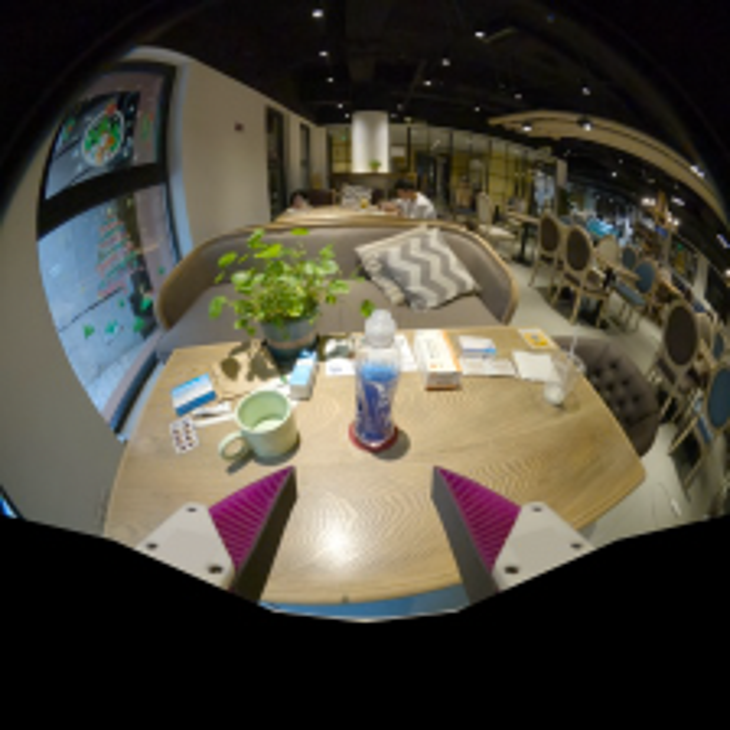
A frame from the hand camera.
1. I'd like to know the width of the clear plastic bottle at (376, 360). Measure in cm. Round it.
5 centimetres or so.
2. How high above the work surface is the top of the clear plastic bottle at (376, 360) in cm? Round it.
Its top is 24 centimetres up.
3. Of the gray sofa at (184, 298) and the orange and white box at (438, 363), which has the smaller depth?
Should be the orange and white box.
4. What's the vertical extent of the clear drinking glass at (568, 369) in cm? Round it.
It stands 11 centimetres high.
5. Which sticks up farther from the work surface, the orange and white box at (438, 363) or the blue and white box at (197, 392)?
It's the orange and white box.
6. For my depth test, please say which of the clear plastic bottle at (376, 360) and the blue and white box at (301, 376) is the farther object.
the blue and white box
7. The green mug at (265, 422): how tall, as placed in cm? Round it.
It's 8 centimetres tall.
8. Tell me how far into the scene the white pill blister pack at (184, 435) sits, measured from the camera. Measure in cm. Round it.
It's 48 centimetres away.
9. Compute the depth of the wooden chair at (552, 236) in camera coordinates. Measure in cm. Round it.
Depth: 236 centimetres.
